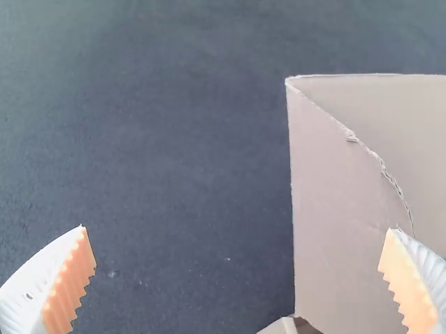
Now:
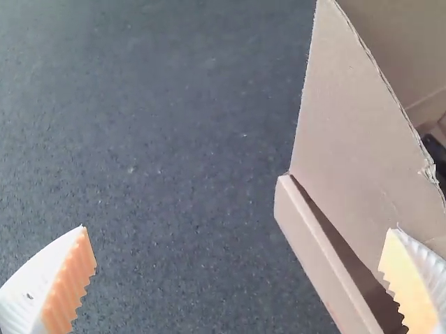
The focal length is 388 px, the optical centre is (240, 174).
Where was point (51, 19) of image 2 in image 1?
[40, 78]
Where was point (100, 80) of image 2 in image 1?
[84, 167]
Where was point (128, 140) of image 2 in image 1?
[109, 240]
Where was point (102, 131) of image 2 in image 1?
[83, 224]
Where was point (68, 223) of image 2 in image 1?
hidden
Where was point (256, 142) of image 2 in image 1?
[234, 265]
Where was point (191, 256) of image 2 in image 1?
out of view
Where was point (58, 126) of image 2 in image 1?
[38, 206]
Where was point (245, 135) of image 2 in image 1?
[224, 257]
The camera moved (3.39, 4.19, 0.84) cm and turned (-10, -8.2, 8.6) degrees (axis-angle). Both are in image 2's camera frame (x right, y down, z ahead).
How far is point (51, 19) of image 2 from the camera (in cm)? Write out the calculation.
Same point in image 1: (40, 78)
Lens distortion: too large to triangulate
Estimated depth ≈ 37.5 cm
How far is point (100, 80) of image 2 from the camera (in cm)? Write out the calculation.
Same point in image 1: (84, 167)
Lens distortion: too large to triangulate
Estimated depth ≈ 33.3 cm
